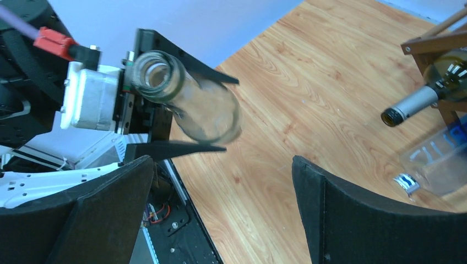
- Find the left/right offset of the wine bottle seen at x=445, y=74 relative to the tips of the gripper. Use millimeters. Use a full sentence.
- With respect to the gripper tips, the lateral displacement of the wine bottle seen at x=445, y=74 is 301 mm to the right.
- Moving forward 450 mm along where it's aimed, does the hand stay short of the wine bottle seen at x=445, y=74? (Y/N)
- N
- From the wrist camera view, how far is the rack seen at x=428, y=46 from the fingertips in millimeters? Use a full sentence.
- From the end effector fingertips to the rack it is 376 mm.
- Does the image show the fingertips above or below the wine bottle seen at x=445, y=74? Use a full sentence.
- The fingertips appear below the wine bottle seen at x=445, y=74 in the image.
